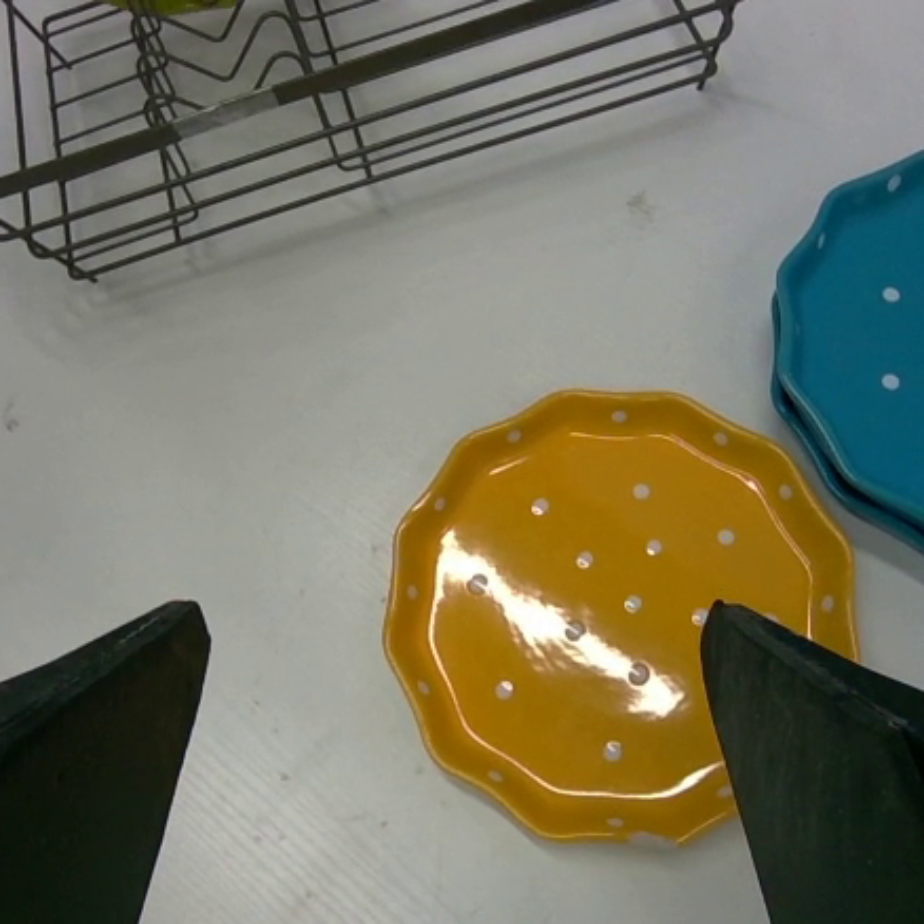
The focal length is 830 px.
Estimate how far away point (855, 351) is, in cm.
35.7
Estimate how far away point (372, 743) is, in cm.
36.1
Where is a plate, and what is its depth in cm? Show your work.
Location: (579, 532)
Edges: (472, 784), (748, 432)
Apparent size = √((748 − 472)² + (784 − 432)²) = 447 px
Real size ≈ 19.0 cm
Distance from the camera = focal length × real size ÷ apparent size = 830 × 19.0 ÷ 447 = 35.3 cm
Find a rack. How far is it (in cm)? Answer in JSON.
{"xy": [72, 79], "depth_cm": 51.9}
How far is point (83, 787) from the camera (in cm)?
10.2
